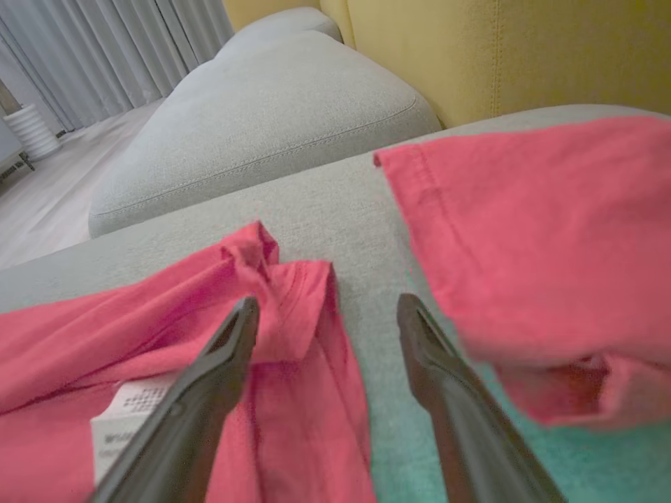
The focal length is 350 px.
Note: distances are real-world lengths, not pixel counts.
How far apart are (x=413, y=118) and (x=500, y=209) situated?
0.41 meters

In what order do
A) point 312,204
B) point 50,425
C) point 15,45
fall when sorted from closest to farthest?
point 50,425
point 312,204
point 15,45

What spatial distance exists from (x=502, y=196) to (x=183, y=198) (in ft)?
1.45

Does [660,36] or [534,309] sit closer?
[534,309]

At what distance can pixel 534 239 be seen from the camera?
0.11m

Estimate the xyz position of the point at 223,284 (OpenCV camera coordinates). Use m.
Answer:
(-0.053, 0.016, 0.160)

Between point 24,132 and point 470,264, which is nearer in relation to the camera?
point 470,264

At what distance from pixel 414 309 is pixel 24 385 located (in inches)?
6.37

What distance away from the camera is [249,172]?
1.559 ft

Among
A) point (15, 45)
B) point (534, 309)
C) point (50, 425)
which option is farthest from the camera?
point (15, 45)

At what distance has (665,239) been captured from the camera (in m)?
0.10

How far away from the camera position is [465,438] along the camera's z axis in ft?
0.21

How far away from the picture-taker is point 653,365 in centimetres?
8.0

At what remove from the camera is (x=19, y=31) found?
277.8 centimetres

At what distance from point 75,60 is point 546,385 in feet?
13.30

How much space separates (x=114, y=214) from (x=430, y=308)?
1.598 feet

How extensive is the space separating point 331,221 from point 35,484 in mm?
184

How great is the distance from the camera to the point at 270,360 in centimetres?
12.5

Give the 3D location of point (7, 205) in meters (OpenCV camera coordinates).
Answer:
(-1.910, -0.272, 1.911)

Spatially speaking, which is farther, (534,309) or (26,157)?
(26,157)

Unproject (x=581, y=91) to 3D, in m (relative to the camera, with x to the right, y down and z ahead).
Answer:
(0.277, -0.180, 0.404)

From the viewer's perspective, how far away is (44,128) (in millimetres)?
2658

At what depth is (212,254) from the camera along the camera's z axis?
0.17m
